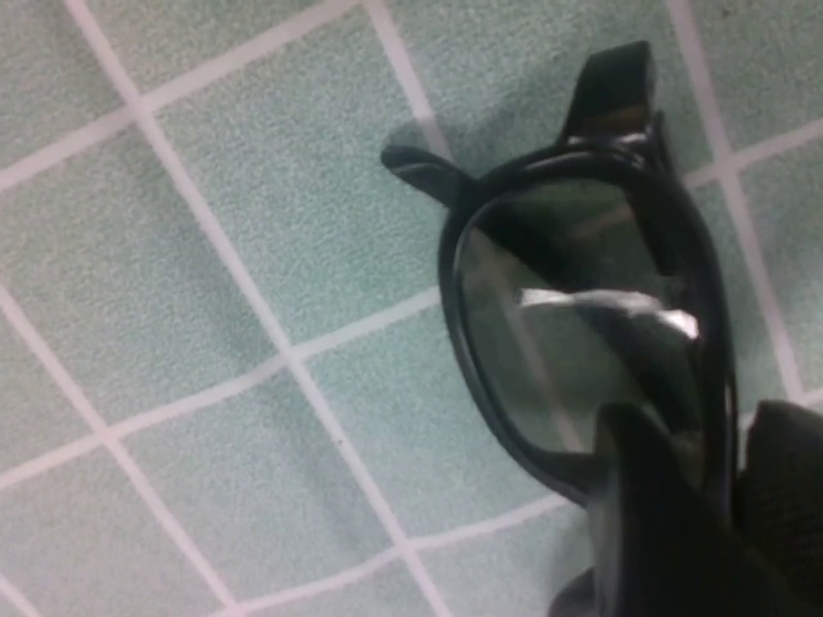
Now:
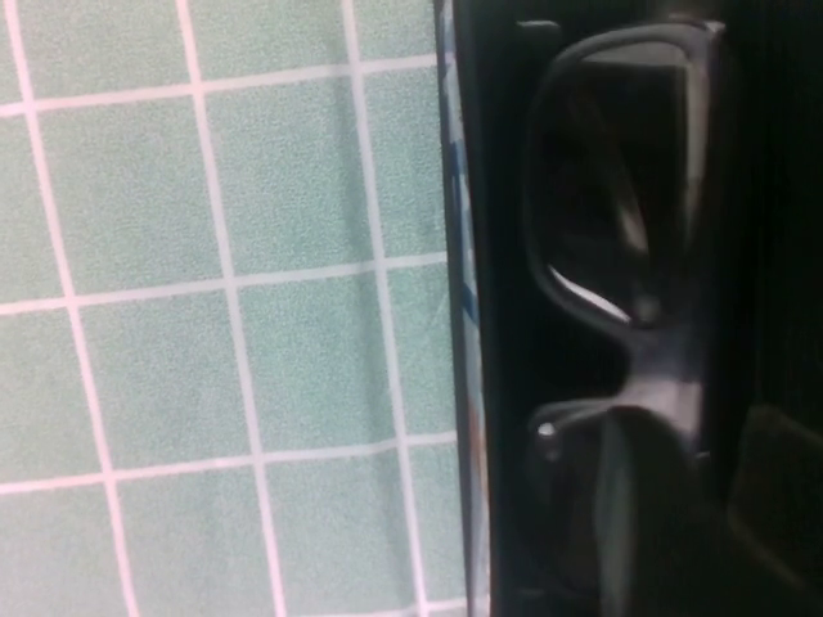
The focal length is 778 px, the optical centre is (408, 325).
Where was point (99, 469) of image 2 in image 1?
out of view
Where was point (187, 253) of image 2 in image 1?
out of view
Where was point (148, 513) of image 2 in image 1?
out of view
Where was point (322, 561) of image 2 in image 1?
out of view
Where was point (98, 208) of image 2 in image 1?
out of view
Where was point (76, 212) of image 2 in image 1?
out of view
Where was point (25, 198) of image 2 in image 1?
out of view
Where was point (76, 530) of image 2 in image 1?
out of view
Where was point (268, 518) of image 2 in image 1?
out of view
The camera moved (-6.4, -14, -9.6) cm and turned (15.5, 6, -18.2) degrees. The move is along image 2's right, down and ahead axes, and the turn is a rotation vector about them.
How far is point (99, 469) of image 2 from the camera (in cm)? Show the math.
In image 1: out of view, so can't triangulate
Depth by eye ≈ 20.8 cm
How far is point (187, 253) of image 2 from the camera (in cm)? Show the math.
In image 1: out of view, so can't triangulate
Depth by eye ≈ 20.1 cm
